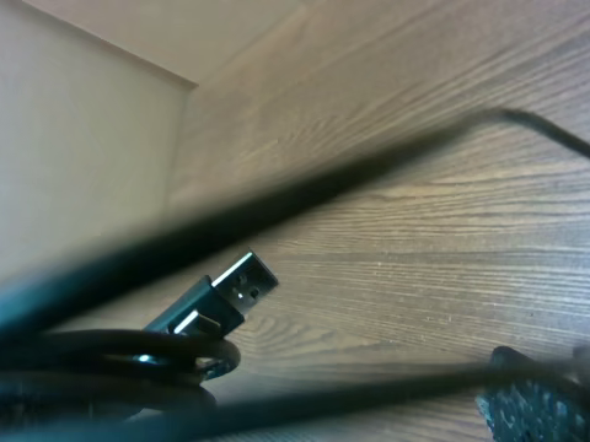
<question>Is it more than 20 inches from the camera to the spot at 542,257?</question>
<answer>no</answer>
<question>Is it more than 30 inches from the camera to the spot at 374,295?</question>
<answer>no</answer>
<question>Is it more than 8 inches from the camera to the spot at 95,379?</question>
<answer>no</answer>
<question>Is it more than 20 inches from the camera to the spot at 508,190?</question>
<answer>no</answer>
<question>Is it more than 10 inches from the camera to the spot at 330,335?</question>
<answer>yes</answer>
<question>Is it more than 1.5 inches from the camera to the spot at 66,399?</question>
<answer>yes</answer>
